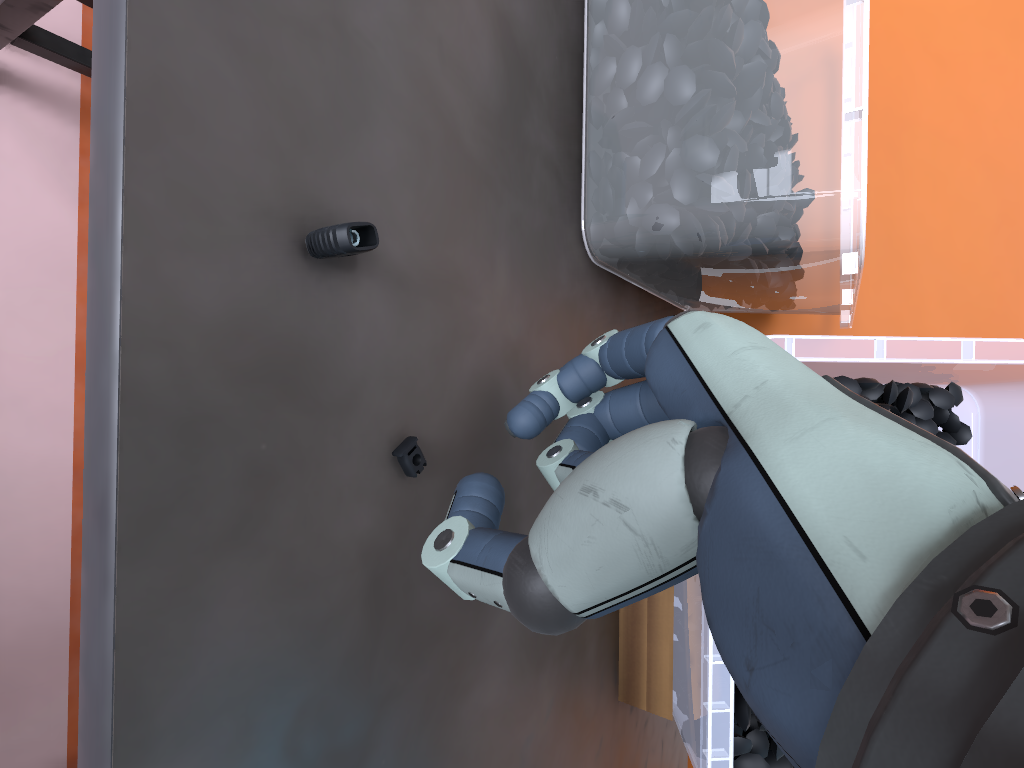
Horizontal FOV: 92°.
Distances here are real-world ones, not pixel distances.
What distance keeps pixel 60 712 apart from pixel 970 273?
3.899ft

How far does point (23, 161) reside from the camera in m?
0.64

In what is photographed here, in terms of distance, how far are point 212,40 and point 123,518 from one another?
0.383ft

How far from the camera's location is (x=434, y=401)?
0.19 meters

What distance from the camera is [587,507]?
0.08 meters

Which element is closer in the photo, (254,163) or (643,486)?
(643,486)

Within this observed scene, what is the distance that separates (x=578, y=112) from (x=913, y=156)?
1.277 ft

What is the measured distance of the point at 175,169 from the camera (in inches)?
4.63

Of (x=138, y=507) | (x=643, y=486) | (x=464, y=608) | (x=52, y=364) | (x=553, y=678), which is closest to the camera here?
(x=643, y=486)

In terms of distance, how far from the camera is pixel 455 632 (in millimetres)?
206

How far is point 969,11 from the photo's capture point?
453mm

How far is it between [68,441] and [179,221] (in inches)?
30.78

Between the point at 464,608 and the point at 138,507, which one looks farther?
the point at 464,608

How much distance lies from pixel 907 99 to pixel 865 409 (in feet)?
1.93

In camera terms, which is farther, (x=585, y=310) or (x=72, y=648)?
(x=72, y=648)

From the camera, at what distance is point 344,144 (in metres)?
0.16

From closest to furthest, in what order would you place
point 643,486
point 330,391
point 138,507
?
point 643,486, point 138,507, point 330,391

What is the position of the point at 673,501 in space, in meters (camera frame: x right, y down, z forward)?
(0.024, 0.018, 0.075)

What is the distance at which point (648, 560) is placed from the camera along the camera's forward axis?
7.8cm

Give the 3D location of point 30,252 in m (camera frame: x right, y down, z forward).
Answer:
(-0.626, -0.171, 0.648)

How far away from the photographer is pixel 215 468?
0.13 m

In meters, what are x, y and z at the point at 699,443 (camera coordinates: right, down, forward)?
(0.030, 0.009, 0.079)
